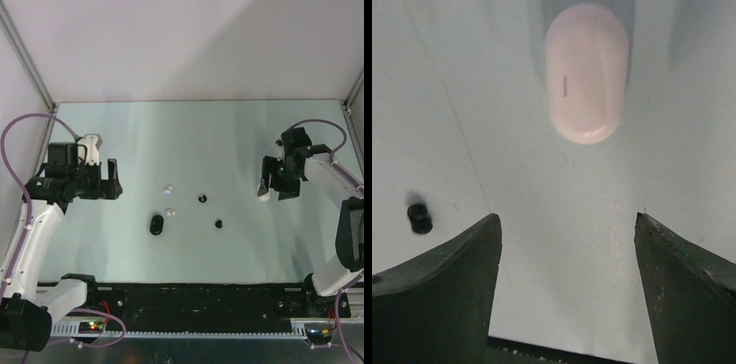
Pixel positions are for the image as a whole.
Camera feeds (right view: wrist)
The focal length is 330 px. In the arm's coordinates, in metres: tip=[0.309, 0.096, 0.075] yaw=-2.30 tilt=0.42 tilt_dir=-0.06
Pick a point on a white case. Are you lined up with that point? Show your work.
White case: pixel (586, 72)
Where the gripper would land: (595, 158)
Error right in the picture ≈ -0.002 m
Error up in the picture ≈ 0.057 m
Picture right, in the arm's axes = (cos(yaw), sin(yaw)) = (cos(-2.30), sin(-2.30)) = (-0.666, -0.746)
Picture up, in the arm's axes = (-sin(yaw), cos(yaw)) = (0.746, -0.666)
Move = error right × picture right + error up × picture up = -0.002 × (-0.666, -0.746) + 0.057 × (0.746, -0.666) = (0.044, -0.036) m
Target = tip + move = (0.309, 0.096) + (0.044, -0.036) = (0.353, 0.060) m
Distance to move = √(0.044² + (-0.036)²) = 0.057 m
Lined up (within 0.02 m)? 0.057 ≥ 0.02, so no
